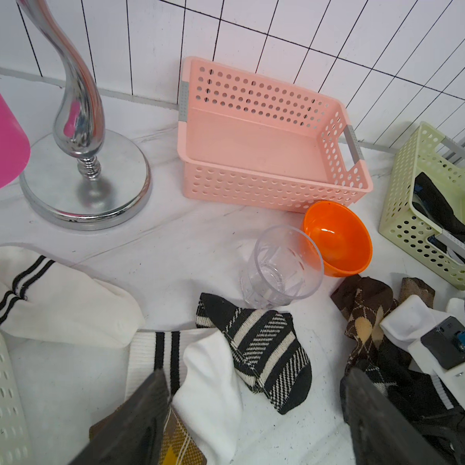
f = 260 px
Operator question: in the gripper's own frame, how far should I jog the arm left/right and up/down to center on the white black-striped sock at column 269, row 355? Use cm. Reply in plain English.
You'd move 2.6 cm right and 16.2 cm down.

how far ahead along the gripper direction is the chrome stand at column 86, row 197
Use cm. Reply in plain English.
23.3 cm from the fingertips.

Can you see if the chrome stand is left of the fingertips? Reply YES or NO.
YES

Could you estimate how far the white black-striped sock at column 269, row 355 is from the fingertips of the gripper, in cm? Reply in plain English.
That's about 21.8 cm.

